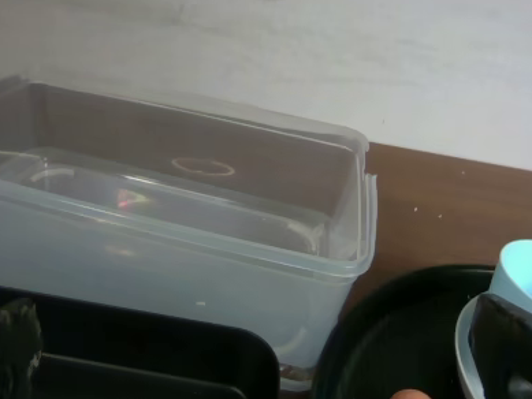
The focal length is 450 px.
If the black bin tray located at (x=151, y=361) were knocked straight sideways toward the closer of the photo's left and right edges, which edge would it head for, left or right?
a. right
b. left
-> b.
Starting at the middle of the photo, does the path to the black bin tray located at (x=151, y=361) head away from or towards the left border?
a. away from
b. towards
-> b.
